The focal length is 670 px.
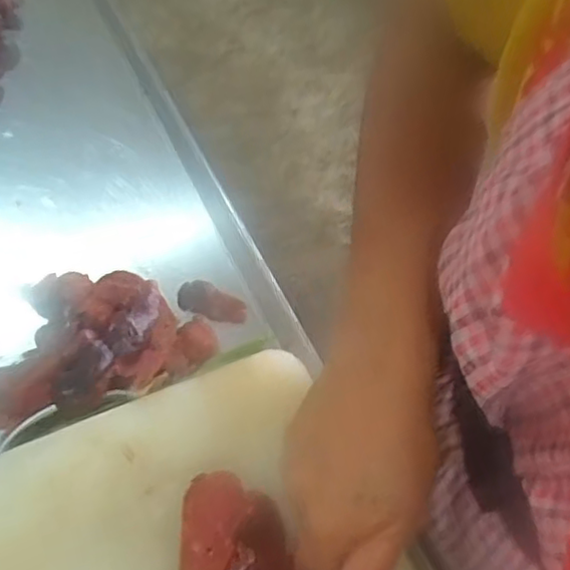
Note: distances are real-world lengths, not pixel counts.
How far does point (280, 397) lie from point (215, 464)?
0.056 m

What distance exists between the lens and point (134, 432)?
39.9 cm

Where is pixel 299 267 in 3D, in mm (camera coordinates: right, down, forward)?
(36, -43, 1635)

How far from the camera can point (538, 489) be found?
0.267 meters

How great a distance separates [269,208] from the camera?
1.839 meters

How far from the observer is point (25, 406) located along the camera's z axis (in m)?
0.425

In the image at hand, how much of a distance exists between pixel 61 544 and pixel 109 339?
0.130m

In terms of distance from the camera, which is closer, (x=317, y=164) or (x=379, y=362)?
(x=379, y=362)

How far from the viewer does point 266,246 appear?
5.623ft

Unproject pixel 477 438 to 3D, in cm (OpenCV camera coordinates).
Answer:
(9.7, 7.7, 33.2)

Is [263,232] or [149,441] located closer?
[149,441]

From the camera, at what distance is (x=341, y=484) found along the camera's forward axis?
0.301 meters

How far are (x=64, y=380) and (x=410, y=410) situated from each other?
0.748 ft

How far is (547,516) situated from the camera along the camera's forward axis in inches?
10.04

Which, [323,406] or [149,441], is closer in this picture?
[323,406]

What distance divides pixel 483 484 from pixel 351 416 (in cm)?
7.7

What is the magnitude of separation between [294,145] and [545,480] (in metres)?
1.875

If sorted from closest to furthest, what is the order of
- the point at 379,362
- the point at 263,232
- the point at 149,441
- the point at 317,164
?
1. the point at 379,362
2. the point at 149,441
3. the point at 263,232
4. the point at 317,164

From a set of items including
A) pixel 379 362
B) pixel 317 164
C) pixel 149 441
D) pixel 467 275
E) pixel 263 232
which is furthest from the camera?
pixel 317 164

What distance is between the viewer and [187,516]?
34.6 cm

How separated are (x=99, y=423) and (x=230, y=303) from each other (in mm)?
128

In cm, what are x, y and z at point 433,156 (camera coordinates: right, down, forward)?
(7.5, -6.5, 34.0)

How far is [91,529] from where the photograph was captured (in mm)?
366
